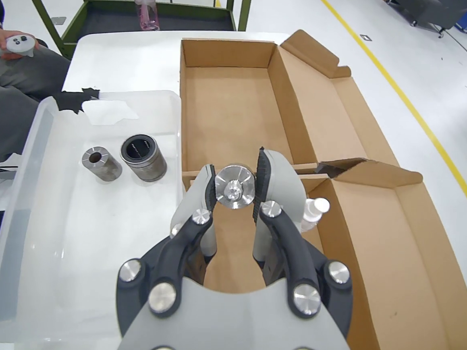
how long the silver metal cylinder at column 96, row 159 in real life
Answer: 6.0 centimeters end to end.
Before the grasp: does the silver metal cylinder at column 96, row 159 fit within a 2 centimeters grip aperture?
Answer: no
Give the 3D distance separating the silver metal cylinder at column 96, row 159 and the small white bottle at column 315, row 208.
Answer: About 32.2 centimeters apart.
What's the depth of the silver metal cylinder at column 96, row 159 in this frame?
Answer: 29.4 centimeters from the camera.
